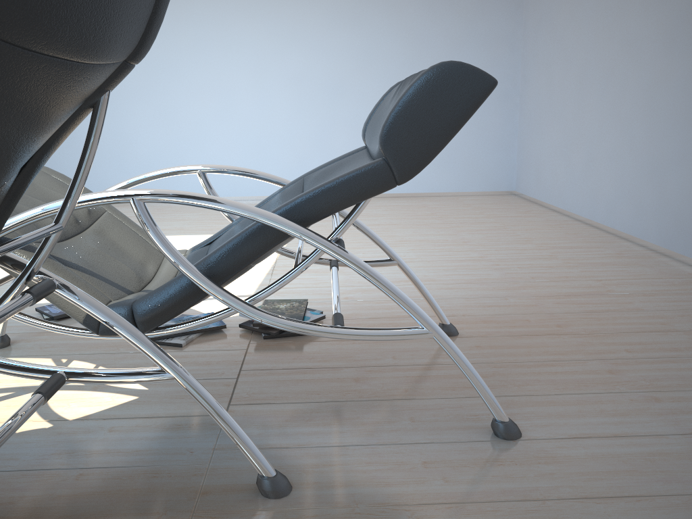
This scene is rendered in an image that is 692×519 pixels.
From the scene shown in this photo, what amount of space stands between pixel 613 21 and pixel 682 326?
2.63 metres

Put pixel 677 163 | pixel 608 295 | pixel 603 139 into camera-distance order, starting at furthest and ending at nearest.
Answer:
pixel 603 139, pixel 677 163, pixel 608 295

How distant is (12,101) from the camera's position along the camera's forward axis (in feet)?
2.44

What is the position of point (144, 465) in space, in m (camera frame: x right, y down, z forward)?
(-0.50, 0.51, 1.47)

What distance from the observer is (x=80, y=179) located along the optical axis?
3.68 ft

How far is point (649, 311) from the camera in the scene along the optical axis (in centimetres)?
255

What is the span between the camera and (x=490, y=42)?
5994mm

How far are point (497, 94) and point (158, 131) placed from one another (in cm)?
346

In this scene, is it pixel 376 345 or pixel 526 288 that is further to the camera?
pixel 526 288

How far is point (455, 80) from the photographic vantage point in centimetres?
139

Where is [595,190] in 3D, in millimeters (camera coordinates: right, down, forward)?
(1854, -511, 4462)

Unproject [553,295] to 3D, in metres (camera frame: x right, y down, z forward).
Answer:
(0.97, 0.17, 2.80)

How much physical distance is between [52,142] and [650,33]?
3703 mm

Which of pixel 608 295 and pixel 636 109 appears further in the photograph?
pixel 636 109

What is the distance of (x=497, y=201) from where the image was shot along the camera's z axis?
5.87 m

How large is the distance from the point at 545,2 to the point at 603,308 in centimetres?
378

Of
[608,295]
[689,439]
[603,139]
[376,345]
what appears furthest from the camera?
[603,139]

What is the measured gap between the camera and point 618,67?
4.07m

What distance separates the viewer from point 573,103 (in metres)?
4.81

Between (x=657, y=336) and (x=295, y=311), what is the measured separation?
1.40 m

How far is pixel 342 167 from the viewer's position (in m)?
1.94

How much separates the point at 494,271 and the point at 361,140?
325cm

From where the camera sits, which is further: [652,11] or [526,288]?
[652,11]
